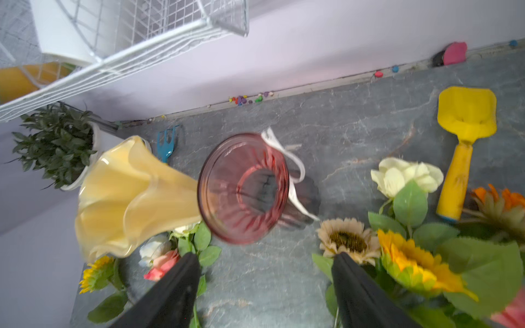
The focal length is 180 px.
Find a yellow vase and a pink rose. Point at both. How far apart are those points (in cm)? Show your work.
Yellow vase: at (137, 198), depth: about 20.4 cm
Pink rose: at (165, 262), depth: about 38.3 cm
Difference in the image plane: about 17.3 cm
Depth difference = 38.3 - 20.4 = 17.9 cm
Distance = sqrt(difference in the image plane^2 + depth difference^2) = sqrt(17.3^2 + 17.9^2) = 24.9 cm
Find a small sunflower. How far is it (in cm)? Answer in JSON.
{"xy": [97, 275], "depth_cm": 47.1}
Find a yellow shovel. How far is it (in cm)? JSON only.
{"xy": [467, 105], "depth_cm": 27.8}
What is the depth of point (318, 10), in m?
0.260
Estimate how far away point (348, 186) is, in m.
0.332
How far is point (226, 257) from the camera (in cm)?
39.0
